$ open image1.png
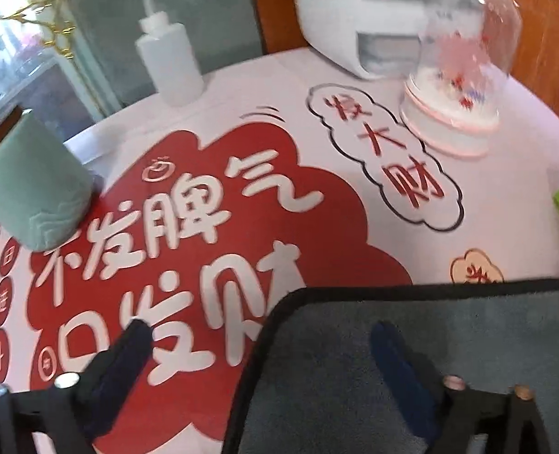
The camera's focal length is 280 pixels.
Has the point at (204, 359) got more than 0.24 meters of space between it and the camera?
no
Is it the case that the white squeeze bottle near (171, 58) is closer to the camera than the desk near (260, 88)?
yes
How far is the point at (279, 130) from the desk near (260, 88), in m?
0.098 meters
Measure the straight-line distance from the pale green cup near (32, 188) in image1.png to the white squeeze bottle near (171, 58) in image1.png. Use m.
0.216 meters
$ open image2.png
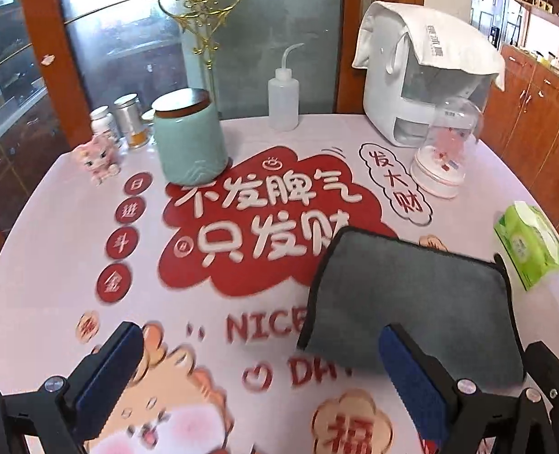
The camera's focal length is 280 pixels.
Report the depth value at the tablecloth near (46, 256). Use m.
0.339 meters
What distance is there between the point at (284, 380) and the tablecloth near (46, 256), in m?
0.411 meters
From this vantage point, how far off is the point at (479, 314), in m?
0.282 meters
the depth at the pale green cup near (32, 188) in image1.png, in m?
0.174 meters
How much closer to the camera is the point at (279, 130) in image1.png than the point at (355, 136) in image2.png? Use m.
0.293 meters
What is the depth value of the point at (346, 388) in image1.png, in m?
0.134 meters
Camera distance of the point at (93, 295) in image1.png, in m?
0.190 meters
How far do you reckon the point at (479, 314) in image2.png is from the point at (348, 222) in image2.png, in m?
0.229 meters
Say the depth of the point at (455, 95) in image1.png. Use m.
0.199 meters
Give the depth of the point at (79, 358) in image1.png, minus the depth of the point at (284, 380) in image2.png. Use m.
-0.089 meters
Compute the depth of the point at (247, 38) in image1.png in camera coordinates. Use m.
0.392 meters
